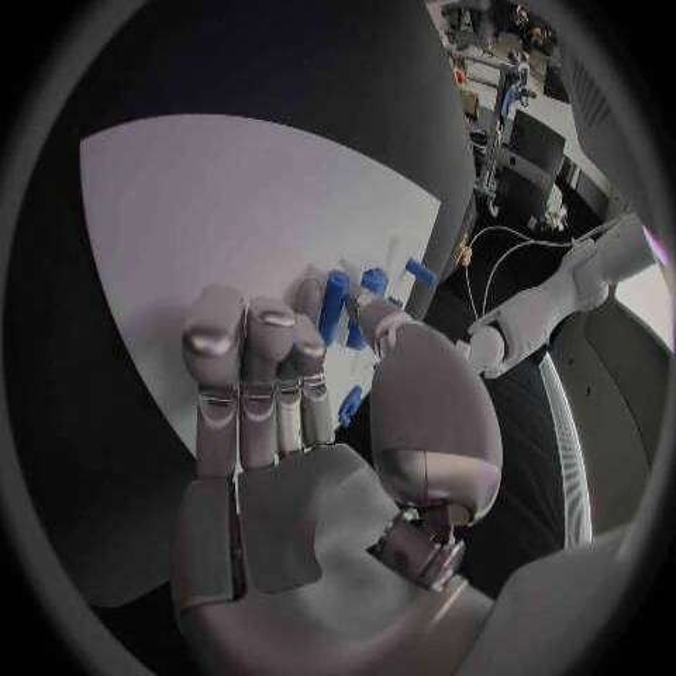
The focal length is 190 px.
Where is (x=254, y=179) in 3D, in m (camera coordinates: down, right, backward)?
(-0.058, -0.036, -0.071)

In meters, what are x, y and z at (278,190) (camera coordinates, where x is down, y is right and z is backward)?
(-0.059, -0.028, -0.082)

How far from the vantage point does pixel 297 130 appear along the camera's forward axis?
0.238 feet

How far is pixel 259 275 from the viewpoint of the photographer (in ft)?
0.323

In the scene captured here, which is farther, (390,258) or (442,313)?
(442,313)

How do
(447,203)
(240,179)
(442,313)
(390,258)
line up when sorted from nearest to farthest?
(240,179), (390,258), (447,203), (442,313)

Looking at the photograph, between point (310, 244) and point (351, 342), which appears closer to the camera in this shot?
point (310, 244)

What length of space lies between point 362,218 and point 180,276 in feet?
0.423

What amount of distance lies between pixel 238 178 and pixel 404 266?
22.9 centimetres

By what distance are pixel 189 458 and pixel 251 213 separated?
14.4 centimetres

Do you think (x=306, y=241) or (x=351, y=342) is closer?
(x=306, y=241)

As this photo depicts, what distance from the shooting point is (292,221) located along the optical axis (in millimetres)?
98

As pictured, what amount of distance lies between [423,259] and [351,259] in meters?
0.245

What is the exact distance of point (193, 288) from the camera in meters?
0.073

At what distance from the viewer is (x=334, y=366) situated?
0.225 m

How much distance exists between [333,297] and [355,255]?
0.045 metres

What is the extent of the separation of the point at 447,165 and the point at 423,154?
0.109 metres

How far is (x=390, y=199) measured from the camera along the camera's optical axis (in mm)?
154

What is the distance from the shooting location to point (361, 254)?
0.160 m

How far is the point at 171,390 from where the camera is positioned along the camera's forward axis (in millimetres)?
82

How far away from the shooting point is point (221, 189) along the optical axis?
63mm

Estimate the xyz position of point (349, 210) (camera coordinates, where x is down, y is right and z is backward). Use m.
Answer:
(-0.074, 0.012, -0.125)

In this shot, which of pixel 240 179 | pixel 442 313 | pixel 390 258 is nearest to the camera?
pixel 240 179
